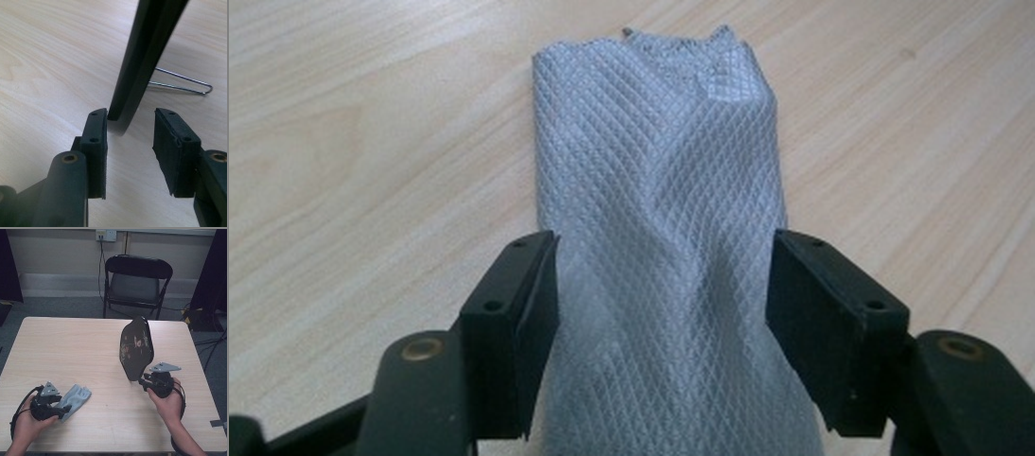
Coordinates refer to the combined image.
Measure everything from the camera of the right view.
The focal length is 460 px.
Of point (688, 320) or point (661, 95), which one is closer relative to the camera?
point (688, 320)

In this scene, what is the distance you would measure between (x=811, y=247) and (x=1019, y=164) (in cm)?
12.8

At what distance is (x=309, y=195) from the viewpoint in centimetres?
13.2

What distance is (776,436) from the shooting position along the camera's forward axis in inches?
3.58

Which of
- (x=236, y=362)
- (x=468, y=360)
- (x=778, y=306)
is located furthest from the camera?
(x=236, y=362)

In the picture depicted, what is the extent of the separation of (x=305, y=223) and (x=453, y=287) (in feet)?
0.160

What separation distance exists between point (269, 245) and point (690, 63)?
142 mm

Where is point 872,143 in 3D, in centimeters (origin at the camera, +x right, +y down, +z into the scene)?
(8.3, -2.9, 15.9)

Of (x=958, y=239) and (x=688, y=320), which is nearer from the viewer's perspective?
(x=688, y=320)

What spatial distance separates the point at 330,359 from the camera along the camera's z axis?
0.114 metres

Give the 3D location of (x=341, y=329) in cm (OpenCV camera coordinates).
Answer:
(-7.7, 2.7, 11.7)

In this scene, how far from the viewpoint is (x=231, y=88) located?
144 millimetres

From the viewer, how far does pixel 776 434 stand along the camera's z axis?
0.299 ft

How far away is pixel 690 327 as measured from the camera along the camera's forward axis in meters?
0.092

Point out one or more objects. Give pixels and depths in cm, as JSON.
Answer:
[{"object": "cloth", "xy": [656, 216], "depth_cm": 9.9}]

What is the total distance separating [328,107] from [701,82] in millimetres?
122

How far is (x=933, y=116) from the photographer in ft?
0.547

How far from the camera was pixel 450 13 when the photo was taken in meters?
0.166
